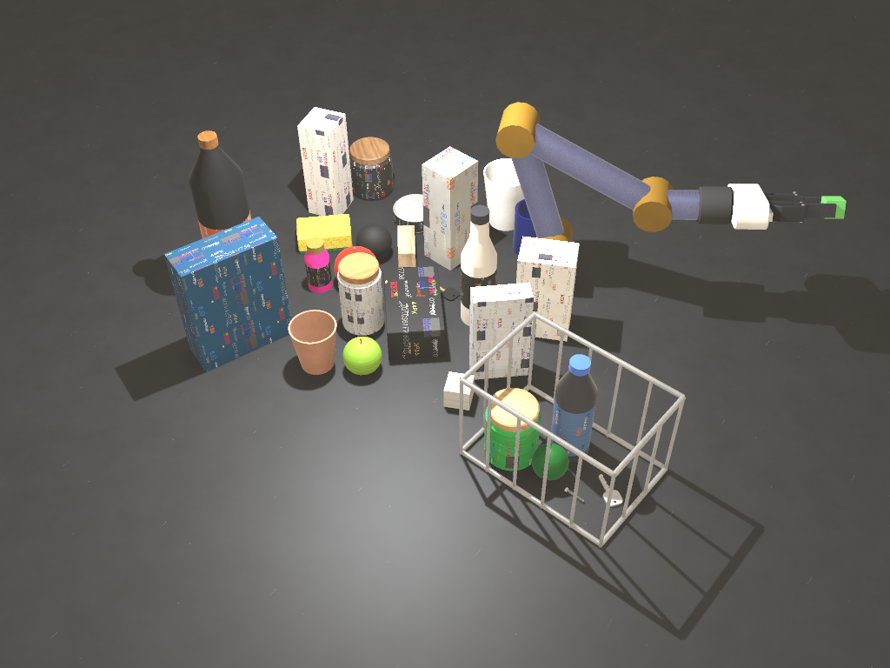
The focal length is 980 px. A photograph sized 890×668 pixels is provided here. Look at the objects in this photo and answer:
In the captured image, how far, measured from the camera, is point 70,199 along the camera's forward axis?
6.403 ft

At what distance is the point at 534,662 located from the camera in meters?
1.256

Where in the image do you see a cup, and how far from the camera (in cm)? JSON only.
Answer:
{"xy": [313, 331], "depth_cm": 162.1}

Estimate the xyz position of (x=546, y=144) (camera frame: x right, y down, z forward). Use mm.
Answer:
(159, -297, 1532)

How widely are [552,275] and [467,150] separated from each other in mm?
590

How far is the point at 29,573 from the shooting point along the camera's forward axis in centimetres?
135.3

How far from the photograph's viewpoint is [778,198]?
5.115 ft

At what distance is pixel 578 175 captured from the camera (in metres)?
1.550

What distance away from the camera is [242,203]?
1.631 m

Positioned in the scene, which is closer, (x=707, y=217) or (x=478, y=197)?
(x=707, y=217)

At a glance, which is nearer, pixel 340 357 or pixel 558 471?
pixel 558 471

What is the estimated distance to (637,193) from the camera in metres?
1.550

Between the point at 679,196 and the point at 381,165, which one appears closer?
the point at 679,196

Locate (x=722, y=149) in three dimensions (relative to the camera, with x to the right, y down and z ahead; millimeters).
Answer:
(585, -389, 2057)

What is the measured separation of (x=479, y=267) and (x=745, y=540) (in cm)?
58.3

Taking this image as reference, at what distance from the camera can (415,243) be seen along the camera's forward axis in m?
1.847

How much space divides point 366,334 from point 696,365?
0.556m

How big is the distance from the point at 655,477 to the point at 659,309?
0.374m

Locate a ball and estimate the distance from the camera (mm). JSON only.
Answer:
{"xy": [375, 239], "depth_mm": 1768}
